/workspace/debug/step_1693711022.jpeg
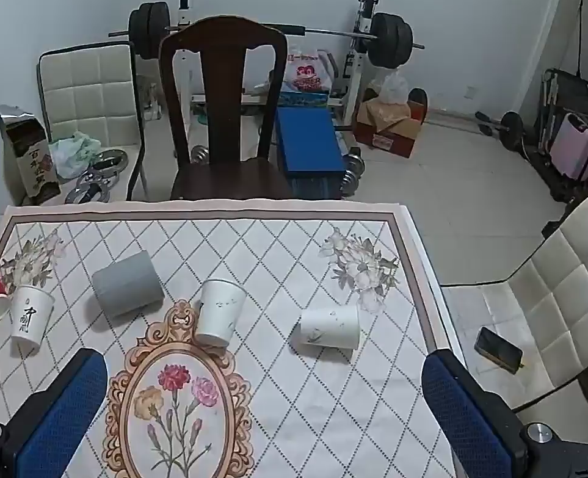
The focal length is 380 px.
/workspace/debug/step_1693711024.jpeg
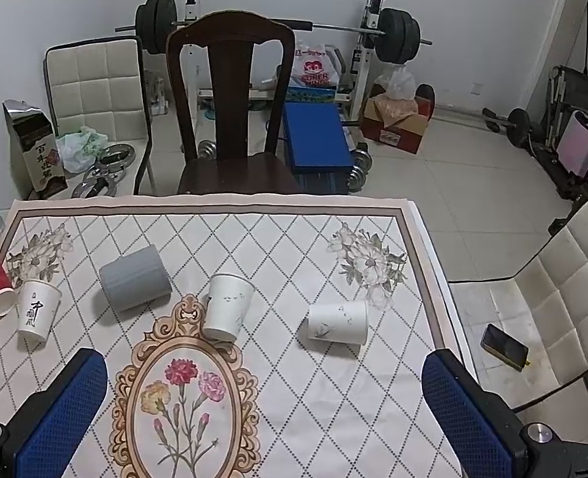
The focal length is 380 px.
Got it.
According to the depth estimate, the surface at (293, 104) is 6 feet from the camera.
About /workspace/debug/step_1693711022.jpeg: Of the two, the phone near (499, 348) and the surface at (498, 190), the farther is the surface at (498, 190).
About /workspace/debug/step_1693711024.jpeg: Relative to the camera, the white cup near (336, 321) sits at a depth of 2 feet.
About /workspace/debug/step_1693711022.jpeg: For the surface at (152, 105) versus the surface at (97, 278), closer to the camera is the surface at (97, 278).
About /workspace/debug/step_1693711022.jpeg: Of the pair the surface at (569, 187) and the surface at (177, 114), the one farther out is the surface at (569, 187).
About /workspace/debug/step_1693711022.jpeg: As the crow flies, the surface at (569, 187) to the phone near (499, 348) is 7 feet.
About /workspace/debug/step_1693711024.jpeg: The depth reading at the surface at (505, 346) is 3 feet.
